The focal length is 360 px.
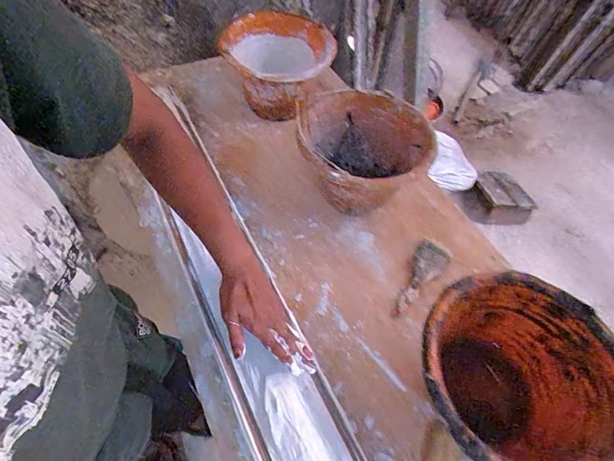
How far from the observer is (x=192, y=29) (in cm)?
108.9

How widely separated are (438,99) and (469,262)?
1280mm

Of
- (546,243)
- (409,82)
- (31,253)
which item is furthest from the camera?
(546,243)

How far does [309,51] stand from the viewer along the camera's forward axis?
2.691 ft

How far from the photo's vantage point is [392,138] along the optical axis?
705mm

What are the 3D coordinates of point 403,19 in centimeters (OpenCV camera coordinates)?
(30.0, -65.9, 111.3)

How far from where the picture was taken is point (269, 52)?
83.6 cm

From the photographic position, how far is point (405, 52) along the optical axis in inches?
48.70

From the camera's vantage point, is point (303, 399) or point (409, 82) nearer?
point (303, 399)

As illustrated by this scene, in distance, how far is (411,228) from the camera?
28.41 inches

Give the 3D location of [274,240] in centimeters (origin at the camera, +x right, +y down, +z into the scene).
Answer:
(-6.4, 2.0, 70.4)

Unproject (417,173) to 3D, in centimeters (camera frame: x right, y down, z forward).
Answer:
(18.1, -9.3, 58.2)

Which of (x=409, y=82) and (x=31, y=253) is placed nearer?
(x=31, y=253)

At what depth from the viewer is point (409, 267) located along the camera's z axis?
67.0cm

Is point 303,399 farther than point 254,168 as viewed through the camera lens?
No

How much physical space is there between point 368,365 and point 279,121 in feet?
1.923

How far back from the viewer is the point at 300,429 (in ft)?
1.567

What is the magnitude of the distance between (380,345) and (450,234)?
0.289 metres

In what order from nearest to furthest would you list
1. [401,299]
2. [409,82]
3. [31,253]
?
[31,253] → [401,299] → [409,82]

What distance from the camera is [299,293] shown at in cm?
64.3

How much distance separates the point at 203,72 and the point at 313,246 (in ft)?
2.143

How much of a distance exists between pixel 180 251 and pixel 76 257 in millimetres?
315

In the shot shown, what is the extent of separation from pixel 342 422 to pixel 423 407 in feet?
0.427
